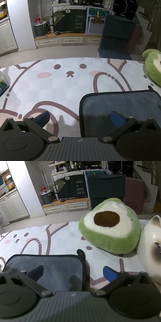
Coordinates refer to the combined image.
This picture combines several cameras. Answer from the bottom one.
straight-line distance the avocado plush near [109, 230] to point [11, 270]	32 cm
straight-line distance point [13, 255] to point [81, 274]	27 cm
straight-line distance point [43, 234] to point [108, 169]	161 cm
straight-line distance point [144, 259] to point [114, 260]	8 cm
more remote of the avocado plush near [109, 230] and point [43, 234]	point [43, 234]
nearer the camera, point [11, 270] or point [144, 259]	point [144, 259]
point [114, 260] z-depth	23 cm
